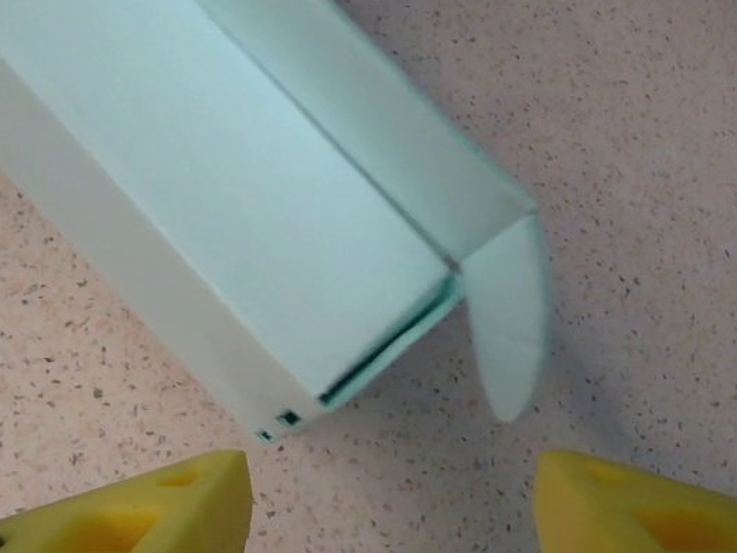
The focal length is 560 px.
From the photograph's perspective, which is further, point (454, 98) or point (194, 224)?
point (454, 98)

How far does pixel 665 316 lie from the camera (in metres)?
0.286

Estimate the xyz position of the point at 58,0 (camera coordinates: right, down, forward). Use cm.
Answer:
(-6.0, -5.4, 10.8)

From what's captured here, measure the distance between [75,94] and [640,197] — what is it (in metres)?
0.297

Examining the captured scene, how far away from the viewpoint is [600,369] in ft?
0.873

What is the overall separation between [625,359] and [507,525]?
0.337 ft

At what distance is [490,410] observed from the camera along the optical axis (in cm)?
24.7

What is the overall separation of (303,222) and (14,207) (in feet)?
0.620

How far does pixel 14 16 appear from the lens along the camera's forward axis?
0.106 meters

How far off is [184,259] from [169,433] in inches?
5.40

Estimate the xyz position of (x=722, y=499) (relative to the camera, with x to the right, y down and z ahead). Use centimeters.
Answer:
(4.6, 2.9, 7.0)

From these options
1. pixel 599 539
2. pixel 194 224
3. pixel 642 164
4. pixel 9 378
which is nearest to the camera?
pixel 599 539

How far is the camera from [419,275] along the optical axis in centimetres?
10.7

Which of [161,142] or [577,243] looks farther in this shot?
[577,243]

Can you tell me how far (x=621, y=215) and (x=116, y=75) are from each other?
0.901 feet

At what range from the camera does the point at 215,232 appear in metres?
0.102

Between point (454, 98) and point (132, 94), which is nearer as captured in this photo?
point (132, 94)

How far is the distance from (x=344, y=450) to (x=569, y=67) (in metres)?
0.268

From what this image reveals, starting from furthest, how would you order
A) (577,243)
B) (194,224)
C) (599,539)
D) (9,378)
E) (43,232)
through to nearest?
1. (577,243)
2. (43,232)
3. (9,378)
4. (194,224)
5. (599,539)

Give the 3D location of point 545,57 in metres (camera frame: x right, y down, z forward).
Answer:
(0.110, -0.136, 0.338)

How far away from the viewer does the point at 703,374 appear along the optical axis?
0.278 metres

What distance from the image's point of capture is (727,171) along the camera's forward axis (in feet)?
1.106

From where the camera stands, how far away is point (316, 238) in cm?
10.4
